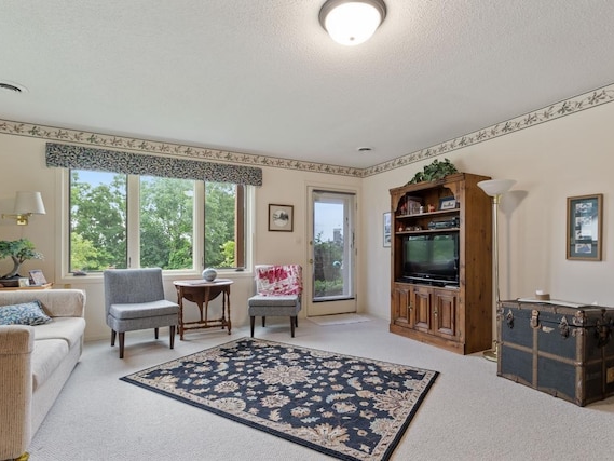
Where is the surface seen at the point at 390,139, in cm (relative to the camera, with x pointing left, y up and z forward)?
(-102, 111, 432)

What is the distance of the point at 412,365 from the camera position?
128 inches

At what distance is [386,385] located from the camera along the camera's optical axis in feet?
9.01

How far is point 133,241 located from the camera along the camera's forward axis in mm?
4328

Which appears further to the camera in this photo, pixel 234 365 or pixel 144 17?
pixel 234 365

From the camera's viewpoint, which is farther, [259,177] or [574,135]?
[259,177]

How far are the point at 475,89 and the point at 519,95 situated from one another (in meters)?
0.46

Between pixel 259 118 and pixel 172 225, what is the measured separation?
6.36 ft

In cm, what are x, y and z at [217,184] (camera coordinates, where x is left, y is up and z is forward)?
(125, 65, 490)

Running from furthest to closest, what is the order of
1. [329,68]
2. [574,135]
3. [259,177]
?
[259,177], [574,135], [329,68]

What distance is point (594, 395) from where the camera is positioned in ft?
8.13

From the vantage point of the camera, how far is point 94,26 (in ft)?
6.89

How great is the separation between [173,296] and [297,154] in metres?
2.54

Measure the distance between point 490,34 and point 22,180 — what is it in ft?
15.0

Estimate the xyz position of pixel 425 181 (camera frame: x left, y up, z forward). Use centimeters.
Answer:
(-140, 57, 417)

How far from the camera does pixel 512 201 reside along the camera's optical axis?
365cm

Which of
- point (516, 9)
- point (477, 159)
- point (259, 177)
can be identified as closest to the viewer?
point (516, 9)

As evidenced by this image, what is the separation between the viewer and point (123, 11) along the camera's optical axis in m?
1.96

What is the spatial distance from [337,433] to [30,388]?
1659 mm

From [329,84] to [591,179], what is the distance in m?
2.37

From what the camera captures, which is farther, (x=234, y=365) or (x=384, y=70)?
(x=234, y=365)

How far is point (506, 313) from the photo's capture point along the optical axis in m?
2.98

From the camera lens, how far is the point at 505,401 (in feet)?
8.21
